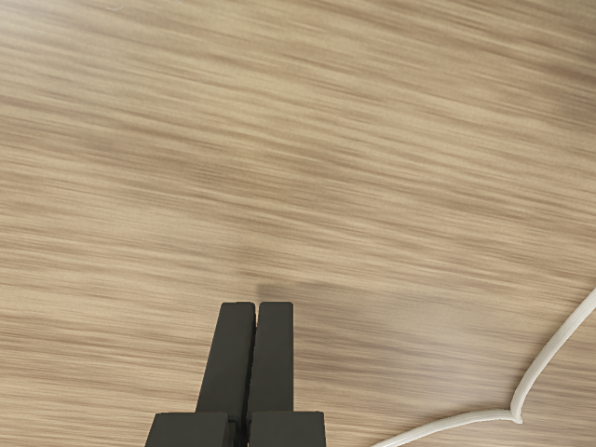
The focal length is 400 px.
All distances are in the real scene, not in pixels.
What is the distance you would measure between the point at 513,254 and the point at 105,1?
0.126 m

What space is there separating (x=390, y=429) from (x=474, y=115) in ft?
0.422

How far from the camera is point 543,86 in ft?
0.315

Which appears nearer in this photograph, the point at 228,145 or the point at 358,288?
the point at 228,145

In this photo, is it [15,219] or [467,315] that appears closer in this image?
[15,219]

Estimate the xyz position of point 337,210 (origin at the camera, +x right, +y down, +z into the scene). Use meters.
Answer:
(0.011, -0.003, 0.110)

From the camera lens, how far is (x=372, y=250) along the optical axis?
0.117 meters

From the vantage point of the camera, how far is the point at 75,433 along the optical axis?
153 millimetres

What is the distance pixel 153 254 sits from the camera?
0.114 meters

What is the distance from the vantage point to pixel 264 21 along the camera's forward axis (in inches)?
3.38

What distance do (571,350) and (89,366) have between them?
0.171 metres

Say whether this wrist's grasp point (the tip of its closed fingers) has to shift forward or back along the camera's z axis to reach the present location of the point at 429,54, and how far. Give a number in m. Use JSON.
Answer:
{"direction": "back", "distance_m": 0.022}

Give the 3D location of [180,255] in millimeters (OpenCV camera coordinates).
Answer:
(-34, 9, 115)

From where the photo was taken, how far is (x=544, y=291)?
0.129 m

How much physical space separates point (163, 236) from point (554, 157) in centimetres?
10.8

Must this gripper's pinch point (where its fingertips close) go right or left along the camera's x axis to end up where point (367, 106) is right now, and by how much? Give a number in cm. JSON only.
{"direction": "right", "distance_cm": 2.8}

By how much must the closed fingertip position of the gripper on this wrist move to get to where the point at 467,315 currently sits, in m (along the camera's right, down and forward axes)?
(0.068, 0.001, 0.019)

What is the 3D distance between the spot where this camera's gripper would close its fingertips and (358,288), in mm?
33

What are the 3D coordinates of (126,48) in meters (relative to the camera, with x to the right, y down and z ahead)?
(-0.038, -0.038, 0.087)

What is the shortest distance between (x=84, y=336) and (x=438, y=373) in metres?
0.124

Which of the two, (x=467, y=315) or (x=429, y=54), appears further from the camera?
(x=467, y=315)

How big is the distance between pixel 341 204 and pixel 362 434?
108 mm

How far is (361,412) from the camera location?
0.156 meters

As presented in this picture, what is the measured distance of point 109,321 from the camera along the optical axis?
0.412ft

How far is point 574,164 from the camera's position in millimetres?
107
